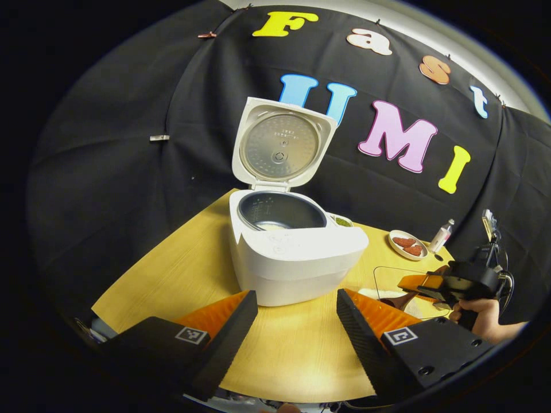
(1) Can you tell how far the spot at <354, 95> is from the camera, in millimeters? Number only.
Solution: 588
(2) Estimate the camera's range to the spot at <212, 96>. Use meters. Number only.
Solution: 0.676
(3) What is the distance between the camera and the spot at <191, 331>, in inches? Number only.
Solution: 2.7
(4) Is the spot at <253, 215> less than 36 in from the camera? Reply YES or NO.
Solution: YES
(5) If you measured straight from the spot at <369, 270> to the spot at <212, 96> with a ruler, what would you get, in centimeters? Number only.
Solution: 101.3
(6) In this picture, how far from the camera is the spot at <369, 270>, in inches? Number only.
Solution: 18.3
